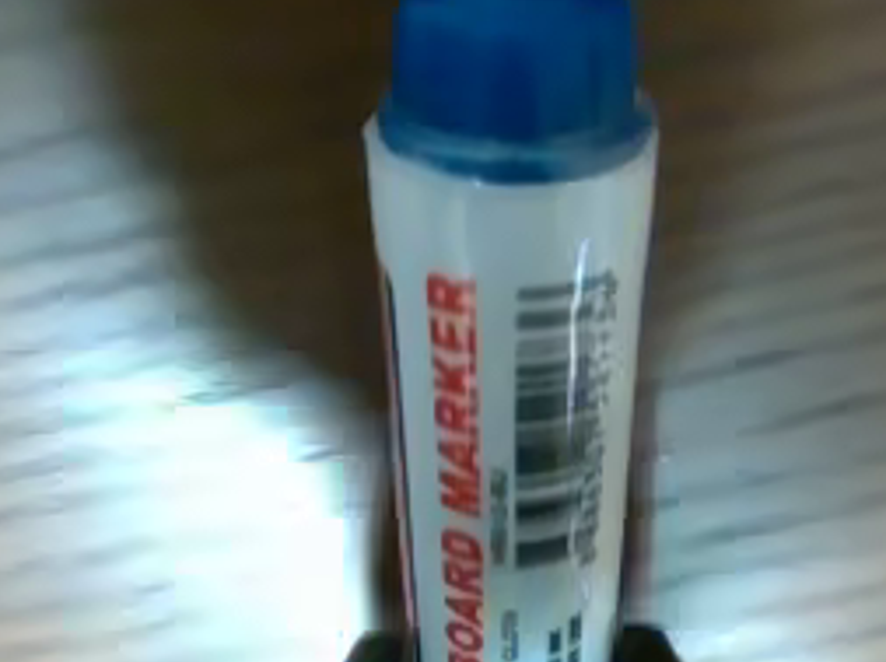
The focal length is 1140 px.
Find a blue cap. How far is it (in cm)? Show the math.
Location: (516, 110)
Opposite edges: (393, 64), (632, 64)
Size in the image = 632 - 393 = 239 px
Physical size ≈ 1.2 cm
Distance = focal length * physical size / size in the image = 1140 * 1.2 / 239 = 5.7 cm
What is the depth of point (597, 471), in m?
0.066
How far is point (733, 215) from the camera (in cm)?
7.6
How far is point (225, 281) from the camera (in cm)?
7.9
